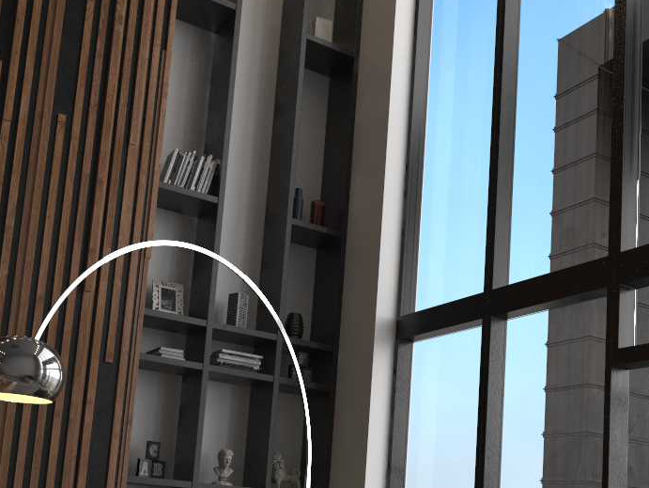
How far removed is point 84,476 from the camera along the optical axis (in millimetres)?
4353

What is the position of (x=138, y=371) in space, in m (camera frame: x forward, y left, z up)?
(5.20, 1.20, -0.81)

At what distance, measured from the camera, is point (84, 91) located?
4.99 meters

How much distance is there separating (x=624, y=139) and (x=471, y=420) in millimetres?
1686

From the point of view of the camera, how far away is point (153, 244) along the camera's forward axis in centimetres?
349

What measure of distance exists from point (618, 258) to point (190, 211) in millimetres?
2789

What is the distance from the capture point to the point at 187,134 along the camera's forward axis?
5841 millimetres

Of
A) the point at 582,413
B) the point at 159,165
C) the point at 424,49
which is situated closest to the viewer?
the point at 582,413

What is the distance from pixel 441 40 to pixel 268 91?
1.26 metres

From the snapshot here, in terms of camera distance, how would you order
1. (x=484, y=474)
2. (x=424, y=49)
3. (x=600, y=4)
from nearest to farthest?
(x=484, y=474)
(x=600, y=4)
(x=424, y=49)

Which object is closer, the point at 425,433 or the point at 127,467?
the point at 127,467

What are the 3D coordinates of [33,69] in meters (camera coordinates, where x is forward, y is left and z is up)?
(4.83, 1.64, 0.97)

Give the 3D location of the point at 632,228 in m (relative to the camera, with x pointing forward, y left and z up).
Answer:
(4.12, -1.47, 0.06)

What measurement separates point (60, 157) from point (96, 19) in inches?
35.7

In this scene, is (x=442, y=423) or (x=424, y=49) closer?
(x=442, y=423)

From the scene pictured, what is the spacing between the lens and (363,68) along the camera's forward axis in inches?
247

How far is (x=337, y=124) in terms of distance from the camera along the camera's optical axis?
634 cm

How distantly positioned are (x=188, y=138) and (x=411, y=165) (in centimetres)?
153

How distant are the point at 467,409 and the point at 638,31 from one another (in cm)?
213

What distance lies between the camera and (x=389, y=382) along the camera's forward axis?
17.4ft

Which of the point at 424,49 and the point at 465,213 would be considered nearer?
the point at 465,213

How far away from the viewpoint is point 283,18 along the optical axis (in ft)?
21.3

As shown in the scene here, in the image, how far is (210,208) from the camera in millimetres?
5535
